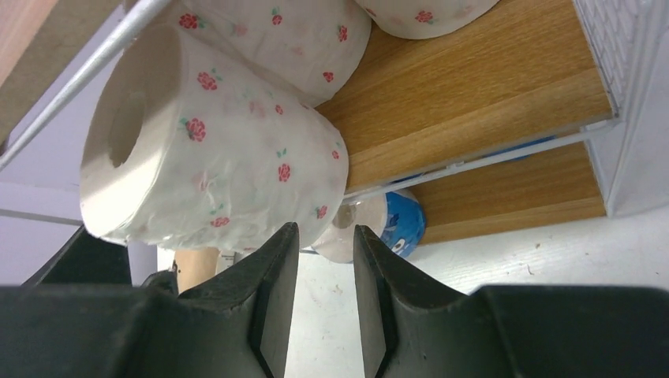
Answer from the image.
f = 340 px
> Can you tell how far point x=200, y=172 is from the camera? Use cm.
14.2 centimeters.
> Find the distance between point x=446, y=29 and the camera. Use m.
0.192 meters.
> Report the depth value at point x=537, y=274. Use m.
0.359 meters.
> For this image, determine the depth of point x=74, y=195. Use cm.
78.6 centimeters.
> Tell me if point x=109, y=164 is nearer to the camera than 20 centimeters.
Yep.
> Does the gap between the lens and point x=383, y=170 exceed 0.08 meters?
Yep.
